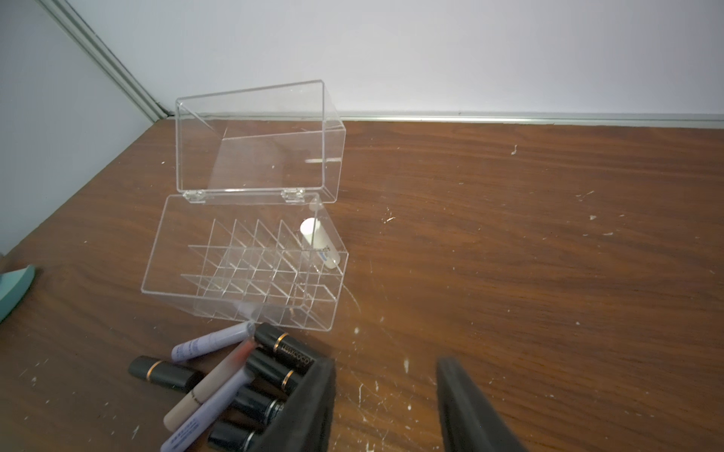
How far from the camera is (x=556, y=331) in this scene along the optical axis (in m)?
0.232

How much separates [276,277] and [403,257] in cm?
15.9

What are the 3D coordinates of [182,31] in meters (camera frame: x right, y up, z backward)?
(-0.362, 0.344, -0.476)

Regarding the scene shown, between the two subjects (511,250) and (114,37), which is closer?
(511,250)

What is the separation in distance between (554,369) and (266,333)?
0.268 meters

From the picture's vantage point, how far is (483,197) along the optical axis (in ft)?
1.081

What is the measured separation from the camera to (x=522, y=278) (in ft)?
0.866

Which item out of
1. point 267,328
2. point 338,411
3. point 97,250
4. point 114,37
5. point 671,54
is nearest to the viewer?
point 338,411

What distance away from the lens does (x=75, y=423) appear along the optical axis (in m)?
0.261

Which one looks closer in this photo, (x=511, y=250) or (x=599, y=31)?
(x=511, y=250)

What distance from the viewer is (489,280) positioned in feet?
0.881

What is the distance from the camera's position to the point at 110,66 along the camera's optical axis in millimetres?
567

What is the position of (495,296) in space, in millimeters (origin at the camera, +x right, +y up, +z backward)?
(125, -67, -258)

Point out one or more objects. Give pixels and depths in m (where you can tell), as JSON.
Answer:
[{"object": "counter", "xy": [509, 274], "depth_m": 0.268}, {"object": "clear acrylic organizer", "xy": [219, 305]}, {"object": "beige tube", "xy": [196, 399], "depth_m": 0.239}]

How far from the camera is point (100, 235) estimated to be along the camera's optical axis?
1.412 feet

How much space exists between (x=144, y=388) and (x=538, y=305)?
0.416 m

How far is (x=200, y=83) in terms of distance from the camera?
0.561m

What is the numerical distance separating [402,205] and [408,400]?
0.689ft
